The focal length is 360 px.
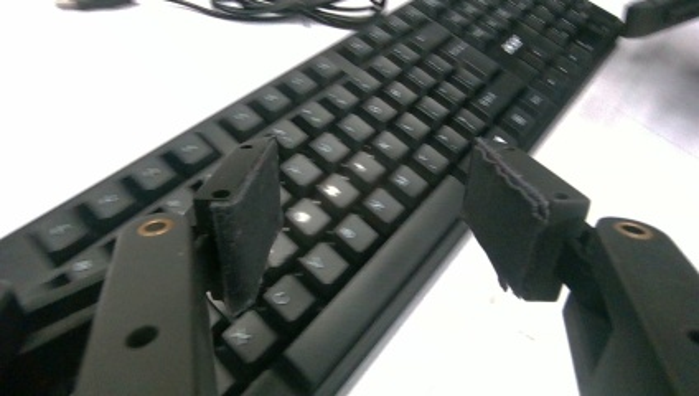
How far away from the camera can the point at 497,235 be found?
0.097 metres

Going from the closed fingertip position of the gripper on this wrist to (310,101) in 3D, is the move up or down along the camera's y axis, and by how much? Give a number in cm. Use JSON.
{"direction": "up", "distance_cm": 4.5}

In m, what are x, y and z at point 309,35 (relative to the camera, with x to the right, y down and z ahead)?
(-0.028, -0.113, 0.247)

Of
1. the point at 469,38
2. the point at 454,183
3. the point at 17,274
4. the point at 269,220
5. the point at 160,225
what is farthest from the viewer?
the point at 469,38

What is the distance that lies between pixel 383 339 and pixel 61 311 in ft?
0.371

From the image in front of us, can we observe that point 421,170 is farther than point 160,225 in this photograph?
Yes

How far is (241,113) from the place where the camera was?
173 millimetres

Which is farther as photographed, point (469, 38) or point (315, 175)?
point (469, 38)

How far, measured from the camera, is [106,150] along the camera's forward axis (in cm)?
17.6

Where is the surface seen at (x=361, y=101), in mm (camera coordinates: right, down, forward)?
(7, -51, 191)

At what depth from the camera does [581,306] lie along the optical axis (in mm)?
75

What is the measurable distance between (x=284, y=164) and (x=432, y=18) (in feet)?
0.521

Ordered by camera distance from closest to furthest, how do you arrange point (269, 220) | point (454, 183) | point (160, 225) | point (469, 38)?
1. point (160, 225)
2. point (269, 220)
3. point (454, 183)
4. point (469, 38)

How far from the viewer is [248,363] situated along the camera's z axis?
0.396 ft

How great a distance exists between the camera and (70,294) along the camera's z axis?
0.222 feet

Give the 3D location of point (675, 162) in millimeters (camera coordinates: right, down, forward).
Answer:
(210, -23, 230)

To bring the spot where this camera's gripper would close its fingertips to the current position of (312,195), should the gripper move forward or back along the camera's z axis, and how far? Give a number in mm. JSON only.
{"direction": "forward", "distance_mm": 52}

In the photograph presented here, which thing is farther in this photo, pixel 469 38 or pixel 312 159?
pixel 469 38

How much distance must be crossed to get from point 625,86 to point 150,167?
1.056ft

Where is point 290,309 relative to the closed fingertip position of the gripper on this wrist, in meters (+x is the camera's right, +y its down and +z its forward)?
(-0.026, 0.046, 0.024)

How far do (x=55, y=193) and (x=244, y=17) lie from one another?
0.522 feet

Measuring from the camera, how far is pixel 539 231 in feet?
0.261

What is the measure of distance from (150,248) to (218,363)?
0.069 metres

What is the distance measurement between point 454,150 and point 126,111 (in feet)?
0.573

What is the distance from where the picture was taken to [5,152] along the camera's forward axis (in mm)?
168

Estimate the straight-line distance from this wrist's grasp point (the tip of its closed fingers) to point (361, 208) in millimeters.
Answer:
52

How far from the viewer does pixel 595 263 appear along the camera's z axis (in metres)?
0.071
